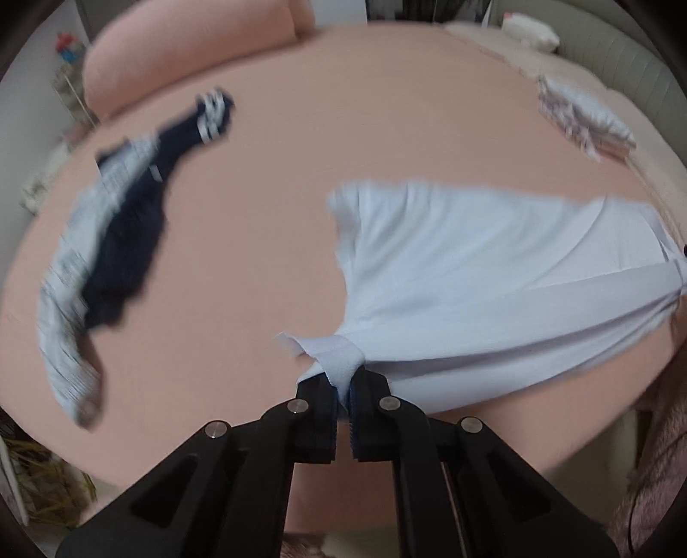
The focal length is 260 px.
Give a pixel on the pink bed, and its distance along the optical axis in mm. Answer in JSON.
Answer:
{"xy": [258, 215], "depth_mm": 217}

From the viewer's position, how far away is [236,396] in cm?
15.2

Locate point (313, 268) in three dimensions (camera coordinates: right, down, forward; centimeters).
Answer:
(-1.7, -1.1, 18.7)

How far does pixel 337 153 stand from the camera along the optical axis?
0.246m

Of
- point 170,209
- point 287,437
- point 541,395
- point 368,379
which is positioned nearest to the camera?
point 287,437

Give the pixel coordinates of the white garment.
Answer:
(472, 275)

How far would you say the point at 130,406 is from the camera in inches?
5.89

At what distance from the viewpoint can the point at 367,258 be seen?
0.556ft

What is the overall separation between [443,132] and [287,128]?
18.9 centimetres

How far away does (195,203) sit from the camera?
0.778 feet

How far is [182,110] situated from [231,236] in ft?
1.467

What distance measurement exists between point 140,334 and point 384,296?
202 mm

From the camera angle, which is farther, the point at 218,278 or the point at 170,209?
the point at 170,209

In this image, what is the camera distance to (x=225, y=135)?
0.296 m

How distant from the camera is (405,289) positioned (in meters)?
0.159

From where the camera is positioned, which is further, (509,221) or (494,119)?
(494,119)

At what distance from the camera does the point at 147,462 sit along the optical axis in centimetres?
12.9

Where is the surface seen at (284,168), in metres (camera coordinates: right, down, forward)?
(-0.053, -0.117, 0.243)

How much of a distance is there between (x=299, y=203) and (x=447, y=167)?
148 mm
